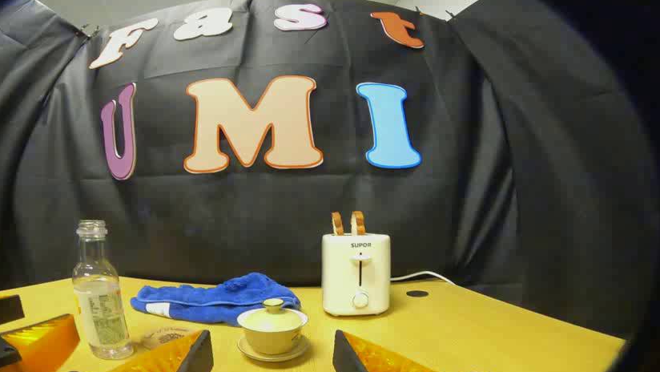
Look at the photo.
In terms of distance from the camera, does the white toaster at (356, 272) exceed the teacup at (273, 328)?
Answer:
Yep
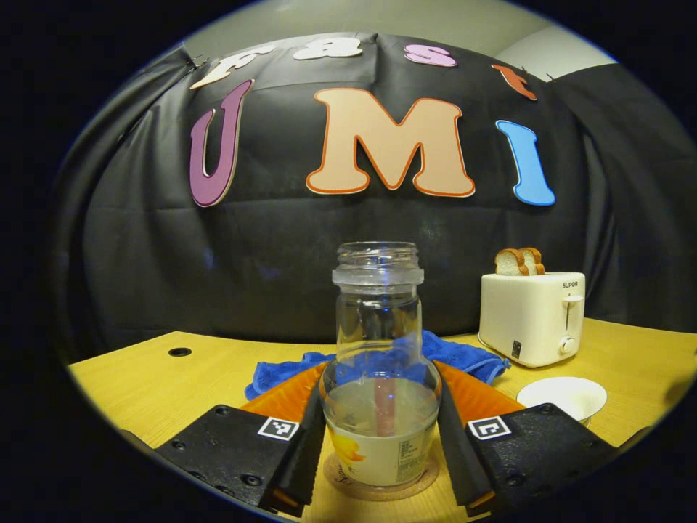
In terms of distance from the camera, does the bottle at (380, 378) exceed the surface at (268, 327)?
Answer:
Nope
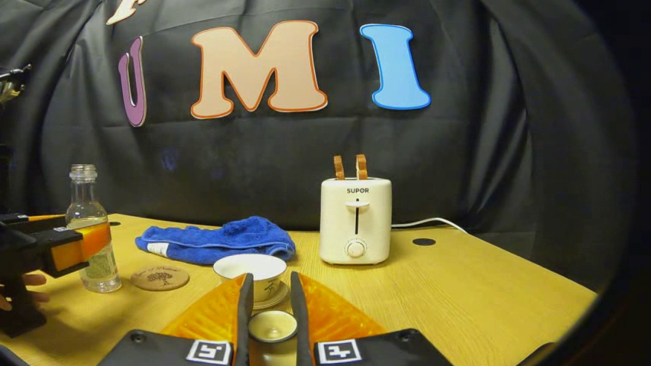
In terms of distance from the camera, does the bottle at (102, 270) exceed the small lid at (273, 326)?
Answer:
Yep
